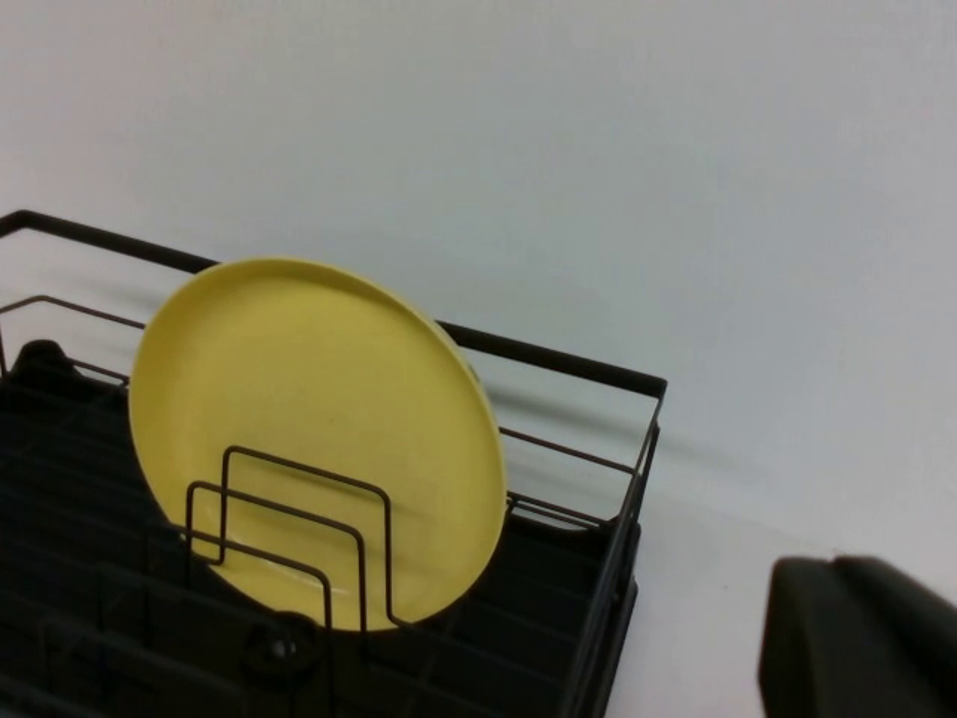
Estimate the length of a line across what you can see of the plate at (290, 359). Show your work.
Physical size ≈ 20.1 cm
Edges: (185, 284), (455, 597)
Size in the image = √((455 − 185)² + (597 − 284)²) = 413 px
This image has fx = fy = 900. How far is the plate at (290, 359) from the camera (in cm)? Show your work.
Depth = focal length × physical size / size in the image = 900 × 20.1 / 413 = 43.8 cm
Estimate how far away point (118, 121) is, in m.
0.62
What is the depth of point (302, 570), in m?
0.46
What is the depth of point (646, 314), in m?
0.55
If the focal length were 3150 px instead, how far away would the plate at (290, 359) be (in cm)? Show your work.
Depth = focal length × physical size / size in the image = 3150 × 20.1 / 413 = 153.3 cm
